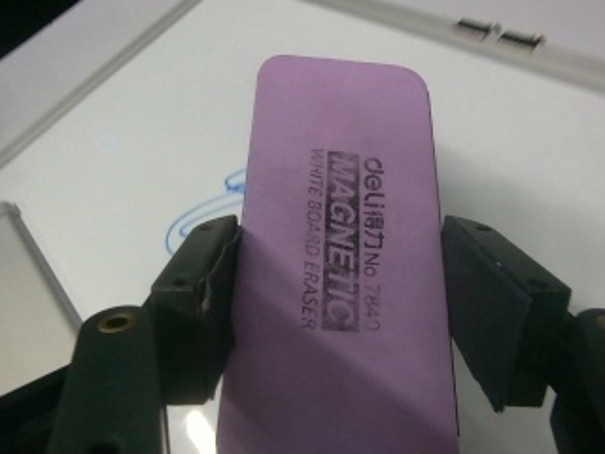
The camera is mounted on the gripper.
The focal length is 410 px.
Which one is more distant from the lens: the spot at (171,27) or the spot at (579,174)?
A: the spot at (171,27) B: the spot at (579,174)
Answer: A
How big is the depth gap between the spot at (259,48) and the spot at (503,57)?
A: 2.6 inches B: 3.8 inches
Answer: A
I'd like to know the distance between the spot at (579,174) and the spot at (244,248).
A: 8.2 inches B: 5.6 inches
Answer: B
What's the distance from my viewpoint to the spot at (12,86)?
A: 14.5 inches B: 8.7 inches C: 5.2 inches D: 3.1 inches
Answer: A
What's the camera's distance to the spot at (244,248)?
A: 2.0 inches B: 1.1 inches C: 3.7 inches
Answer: C
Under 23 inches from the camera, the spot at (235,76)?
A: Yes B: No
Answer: A
